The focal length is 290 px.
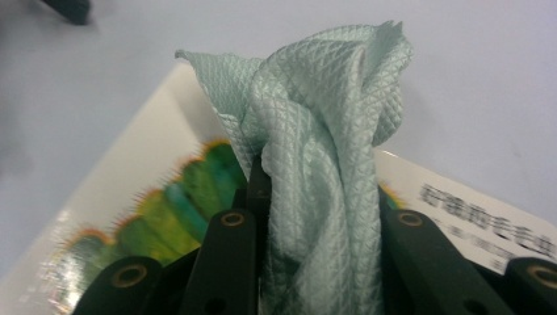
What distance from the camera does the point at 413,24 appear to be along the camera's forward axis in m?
0.169

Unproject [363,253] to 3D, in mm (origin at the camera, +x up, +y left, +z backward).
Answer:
(-23, -20, -67)

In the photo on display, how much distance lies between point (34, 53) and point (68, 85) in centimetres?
3.6

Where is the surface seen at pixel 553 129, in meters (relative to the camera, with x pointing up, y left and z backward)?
(0.014, -0.136, -0.140)

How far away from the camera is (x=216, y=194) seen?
11.2 cm

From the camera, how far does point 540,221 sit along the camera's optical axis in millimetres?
112

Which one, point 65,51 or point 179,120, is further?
point 65,51

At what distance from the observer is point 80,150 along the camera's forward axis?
0.138 metres

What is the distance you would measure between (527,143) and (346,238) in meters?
0.128

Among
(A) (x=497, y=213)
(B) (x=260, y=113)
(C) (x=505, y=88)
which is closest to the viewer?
(B) (x=260, y=113)

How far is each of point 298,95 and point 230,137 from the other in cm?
3.3

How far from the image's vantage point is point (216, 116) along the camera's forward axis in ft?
0.359

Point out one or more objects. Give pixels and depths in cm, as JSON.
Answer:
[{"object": "book", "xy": [473, 222], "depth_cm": 11.1}]

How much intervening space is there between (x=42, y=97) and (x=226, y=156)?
117 mm

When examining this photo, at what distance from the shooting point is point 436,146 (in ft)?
0.447

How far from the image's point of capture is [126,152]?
0.120m

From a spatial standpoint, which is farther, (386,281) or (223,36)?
(223,36)

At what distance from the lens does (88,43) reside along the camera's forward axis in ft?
0.545
